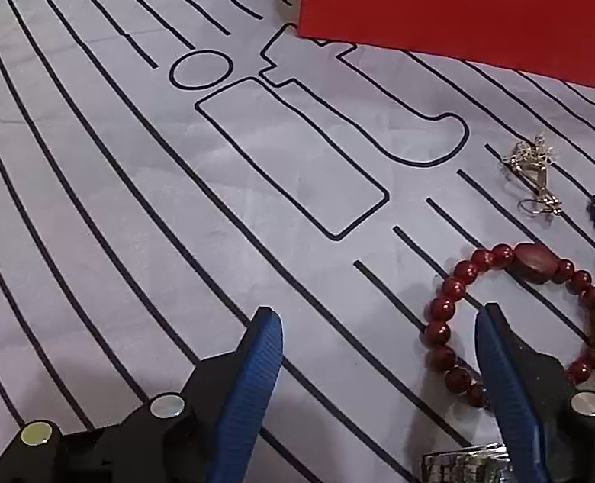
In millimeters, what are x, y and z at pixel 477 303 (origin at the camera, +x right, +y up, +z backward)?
(56, -20, -140)

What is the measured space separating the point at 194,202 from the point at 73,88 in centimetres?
7.9

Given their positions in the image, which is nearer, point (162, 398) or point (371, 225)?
point (162, 398)

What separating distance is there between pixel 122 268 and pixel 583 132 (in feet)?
0.636

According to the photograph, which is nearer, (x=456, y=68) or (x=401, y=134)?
(x=401, y=134)

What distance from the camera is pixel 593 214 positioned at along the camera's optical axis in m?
0.157

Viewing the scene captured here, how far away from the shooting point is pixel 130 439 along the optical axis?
0.240 feet

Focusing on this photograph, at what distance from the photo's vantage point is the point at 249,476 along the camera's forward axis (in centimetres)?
11.4

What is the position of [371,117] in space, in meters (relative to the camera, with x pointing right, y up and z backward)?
(0.028, 0.047, -0.173)

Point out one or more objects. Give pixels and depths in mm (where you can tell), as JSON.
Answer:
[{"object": "red box", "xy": [497, 9], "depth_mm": 165}, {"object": "gold earring", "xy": [535, 169], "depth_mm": 165}, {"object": "silver watch", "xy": [463, 471], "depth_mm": 108}, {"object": "red bead bracelet", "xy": [516, 265]}]

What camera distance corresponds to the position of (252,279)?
0.140 metres

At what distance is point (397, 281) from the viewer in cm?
14.2

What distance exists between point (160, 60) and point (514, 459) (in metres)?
0.185

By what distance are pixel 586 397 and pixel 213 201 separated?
4.74 inches

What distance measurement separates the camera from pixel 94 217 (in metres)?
0.145

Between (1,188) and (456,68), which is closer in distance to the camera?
(1,188)

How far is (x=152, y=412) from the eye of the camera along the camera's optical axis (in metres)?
0.080

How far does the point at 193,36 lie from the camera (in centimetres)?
19.0
